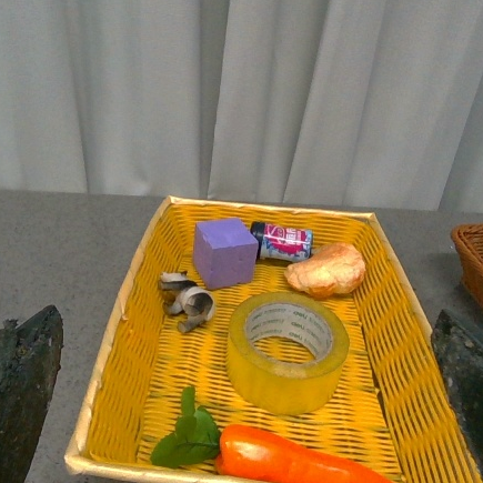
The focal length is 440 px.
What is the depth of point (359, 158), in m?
0.703
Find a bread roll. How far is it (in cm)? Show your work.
Location: (334, 271)
Edge pixels: (290, 284), (363, 260)
Apparent span = sqrt((363 - 290)^2 + (284 - 260)^2) = 77 px
True span ≈ 8.7 cm
Depth = focal length * true span / apparent span = 440 * 8.7 / 77 = 49.7 cm
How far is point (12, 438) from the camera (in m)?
0.079
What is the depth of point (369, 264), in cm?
53.0
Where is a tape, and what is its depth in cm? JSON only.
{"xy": [283, 388], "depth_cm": 37.1}
